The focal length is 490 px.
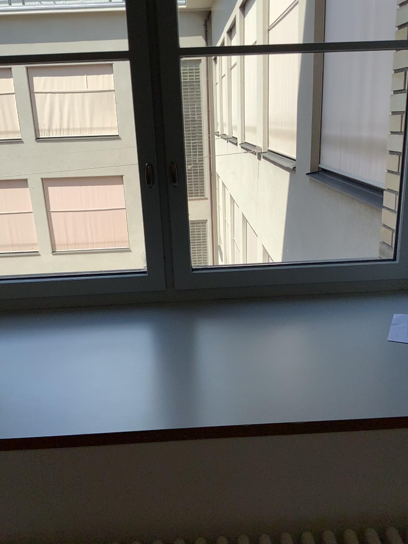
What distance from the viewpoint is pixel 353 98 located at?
154 inches

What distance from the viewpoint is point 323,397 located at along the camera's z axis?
110 cm

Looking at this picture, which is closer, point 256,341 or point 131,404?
point 131,404

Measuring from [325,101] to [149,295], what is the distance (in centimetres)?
311

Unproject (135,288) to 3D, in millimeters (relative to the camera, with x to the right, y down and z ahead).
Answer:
(-240, 59, 1733)

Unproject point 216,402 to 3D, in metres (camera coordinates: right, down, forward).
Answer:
(0.03, 0.29, 1.10)

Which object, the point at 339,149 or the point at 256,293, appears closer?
the point at 256,293

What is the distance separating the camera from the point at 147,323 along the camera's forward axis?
156 cm

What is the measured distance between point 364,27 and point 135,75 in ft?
9.25

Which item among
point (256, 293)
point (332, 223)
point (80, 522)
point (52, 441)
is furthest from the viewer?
point (332, 223)

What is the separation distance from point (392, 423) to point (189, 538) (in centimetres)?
52

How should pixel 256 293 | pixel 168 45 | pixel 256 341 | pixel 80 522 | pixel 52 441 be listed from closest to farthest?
pixel 52 441 < pixel 80 522 < pixel 256 341 < pixel 168 45 < pixel 256 293

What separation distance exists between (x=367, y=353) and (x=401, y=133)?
3.04 ft

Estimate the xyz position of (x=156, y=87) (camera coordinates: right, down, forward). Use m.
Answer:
(-0.15, -0.57, 1.51)

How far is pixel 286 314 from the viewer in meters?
1.59

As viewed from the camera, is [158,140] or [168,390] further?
[158,140]

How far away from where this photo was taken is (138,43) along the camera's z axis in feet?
4.84

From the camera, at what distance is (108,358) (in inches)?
52.4

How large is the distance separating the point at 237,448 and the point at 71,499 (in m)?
0.38

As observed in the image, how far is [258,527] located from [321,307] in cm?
75

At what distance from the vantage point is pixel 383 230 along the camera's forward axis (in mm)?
1985

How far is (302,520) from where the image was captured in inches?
43.6

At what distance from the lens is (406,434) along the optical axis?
1056 mm
